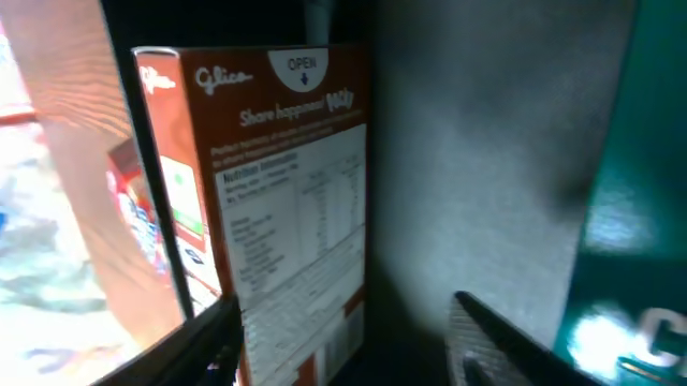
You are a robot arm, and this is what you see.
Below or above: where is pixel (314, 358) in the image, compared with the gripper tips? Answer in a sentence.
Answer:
In the image, pixel (314, 358) is below the gripper tips.
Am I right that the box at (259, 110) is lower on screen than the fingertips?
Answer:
No.
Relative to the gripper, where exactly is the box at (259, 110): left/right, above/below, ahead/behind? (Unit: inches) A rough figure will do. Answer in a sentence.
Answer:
The move is 1 inch left, 2 inches up and 1 inch forward.
